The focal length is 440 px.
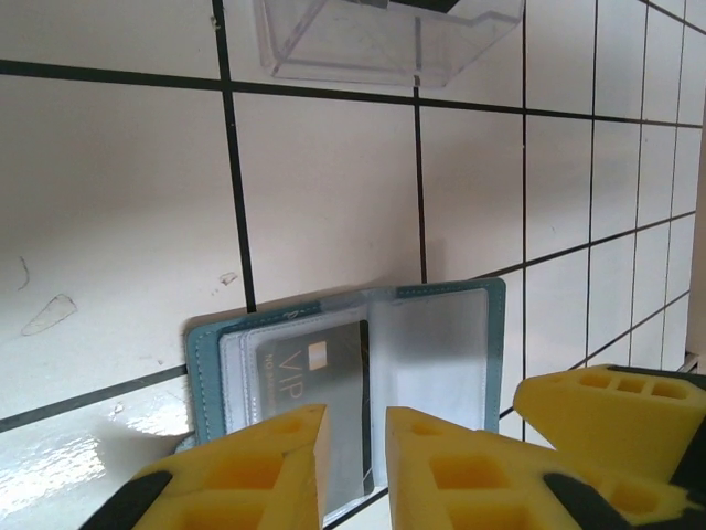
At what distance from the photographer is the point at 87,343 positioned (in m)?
0.138

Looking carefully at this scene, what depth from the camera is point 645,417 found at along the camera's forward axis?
14.9 cm

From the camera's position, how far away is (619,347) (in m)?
0.420

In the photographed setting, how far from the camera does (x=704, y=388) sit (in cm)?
15.0

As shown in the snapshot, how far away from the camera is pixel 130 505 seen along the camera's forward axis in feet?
0.183

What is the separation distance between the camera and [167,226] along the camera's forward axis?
15.0 cm

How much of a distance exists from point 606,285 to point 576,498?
382mm

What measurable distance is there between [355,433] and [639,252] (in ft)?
1.228

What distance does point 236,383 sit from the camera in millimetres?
163

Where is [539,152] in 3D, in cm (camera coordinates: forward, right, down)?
(29.4, 12.8, -7.8)

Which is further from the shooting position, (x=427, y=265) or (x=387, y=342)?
(x=427, y=265)

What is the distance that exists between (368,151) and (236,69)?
6.9cm

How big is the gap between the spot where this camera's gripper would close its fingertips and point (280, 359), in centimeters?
8.4

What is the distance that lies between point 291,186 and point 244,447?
124 mm

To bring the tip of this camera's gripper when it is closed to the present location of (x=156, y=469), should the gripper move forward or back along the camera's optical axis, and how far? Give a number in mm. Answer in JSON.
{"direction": "back", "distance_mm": 29}

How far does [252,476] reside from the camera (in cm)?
7.1

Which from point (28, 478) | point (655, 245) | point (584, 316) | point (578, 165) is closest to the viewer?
point (28, 478)

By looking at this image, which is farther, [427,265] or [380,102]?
[427,265]

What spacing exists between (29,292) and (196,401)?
0.064 m

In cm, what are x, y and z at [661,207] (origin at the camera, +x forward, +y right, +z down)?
(45.5, 32.7, -6.4)

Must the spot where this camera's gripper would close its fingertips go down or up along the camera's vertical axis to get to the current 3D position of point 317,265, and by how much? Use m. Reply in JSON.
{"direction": "up", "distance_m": 0.035}

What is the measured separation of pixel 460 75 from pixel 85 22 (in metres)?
0.178

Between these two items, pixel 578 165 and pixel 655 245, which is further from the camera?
pixel 655 245

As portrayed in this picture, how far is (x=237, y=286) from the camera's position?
6.62 inches

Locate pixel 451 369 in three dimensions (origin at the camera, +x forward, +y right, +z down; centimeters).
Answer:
(21.8, 5.0, 5.1)

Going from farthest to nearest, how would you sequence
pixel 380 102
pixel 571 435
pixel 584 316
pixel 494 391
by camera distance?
pixel 584 316 > pixel 494 391 > pixel 380 102 > pixel 571 435

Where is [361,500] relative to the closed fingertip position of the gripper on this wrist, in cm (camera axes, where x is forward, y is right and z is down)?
(11.8, 0.4, 7.9)
